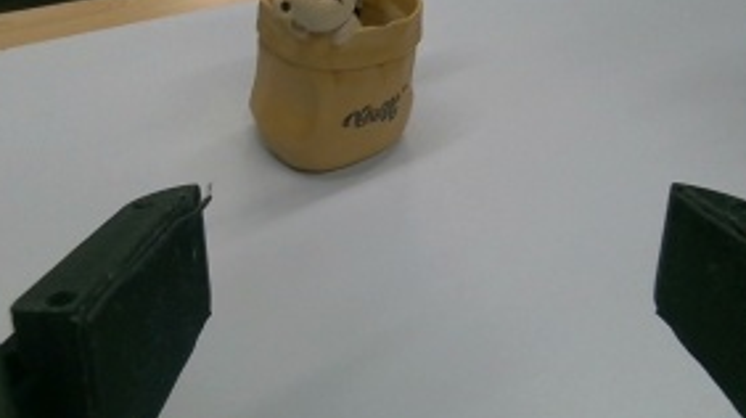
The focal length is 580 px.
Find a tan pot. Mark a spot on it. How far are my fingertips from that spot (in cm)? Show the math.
Where the fingertips would meet: at (422, 220), depth ≈ 11.4 cm
Tan pot: at (331, 88), depth ≈ 26.0 cm
Ahead = object depth − fingertip depth = 26.0 − 11.4 = 14.6 cm
Right of the fingertips ≈ -2.9 cm
Down from the fingertips ≈ -5.0 cm
Straight-line distance = √(ahead² + right² + down²) = √(14.6² + (-2.9)² + (-5.0)²) = 15.7 cm
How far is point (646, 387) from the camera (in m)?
0.22
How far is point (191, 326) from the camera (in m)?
0.09
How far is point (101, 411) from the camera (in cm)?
6.5
